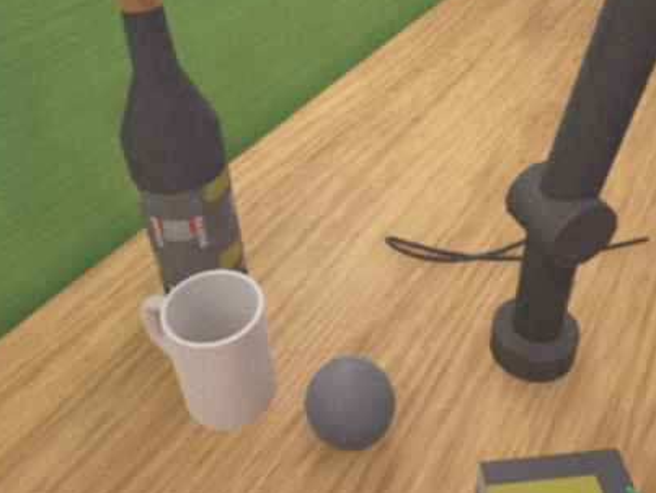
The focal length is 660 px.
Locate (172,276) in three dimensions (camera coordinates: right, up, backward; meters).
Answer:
(-0.131, -0.025, -0.562)

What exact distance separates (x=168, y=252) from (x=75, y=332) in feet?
0.443

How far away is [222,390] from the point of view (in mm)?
489

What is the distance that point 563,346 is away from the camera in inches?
20.34

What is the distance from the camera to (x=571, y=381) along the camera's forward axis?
0.535 meters

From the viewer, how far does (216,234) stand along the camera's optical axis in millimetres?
538

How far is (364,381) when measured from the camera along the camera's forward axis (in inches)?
18.46

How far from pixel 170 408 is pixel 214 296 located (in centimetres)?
9.7

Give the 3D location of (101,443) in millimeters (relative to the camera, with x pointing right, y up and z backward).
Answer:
(-171, -148, -521)

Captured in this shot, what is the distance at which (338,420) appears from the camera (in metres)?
0.462

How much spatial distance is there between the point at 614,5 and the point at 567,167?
0.339 feet

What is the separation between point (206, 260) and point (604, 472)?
0.347 m

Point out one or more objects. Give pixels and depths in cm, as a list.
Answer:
- bottle (173, 147): 47.3 cm
- ball (350, 404): 46.1 cm
- mug (221, 369): 47.3 cm

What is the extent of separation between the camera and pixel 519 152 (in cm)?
77.0

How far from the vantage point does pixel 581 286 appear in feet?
1.997
